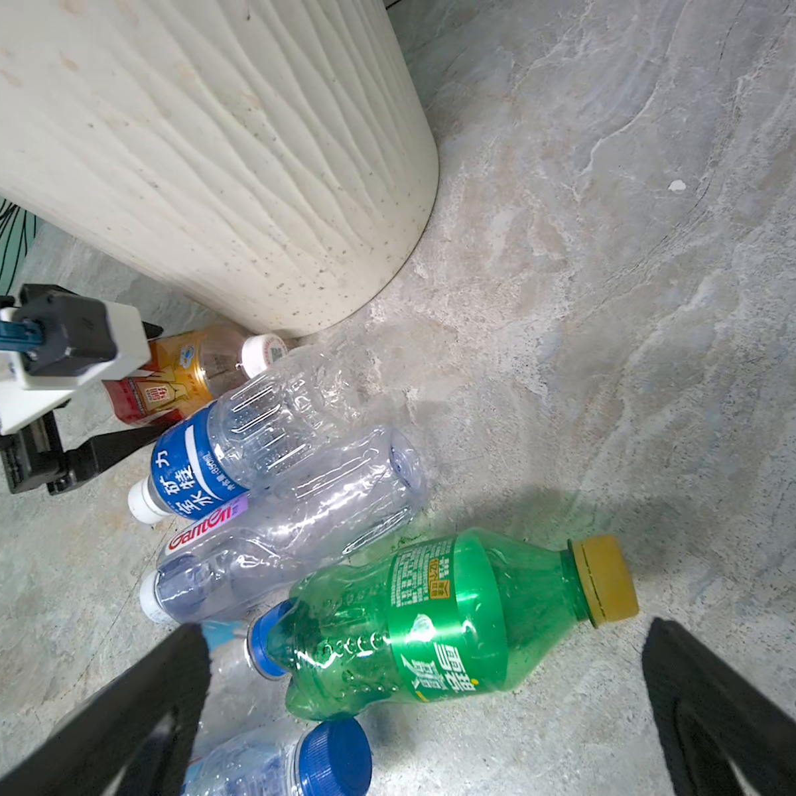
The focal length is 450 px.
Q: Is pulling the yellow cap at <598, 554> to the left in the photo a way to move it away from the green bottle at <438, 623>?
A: no
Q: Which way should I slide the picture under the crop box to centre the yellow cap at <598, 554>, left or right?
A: left
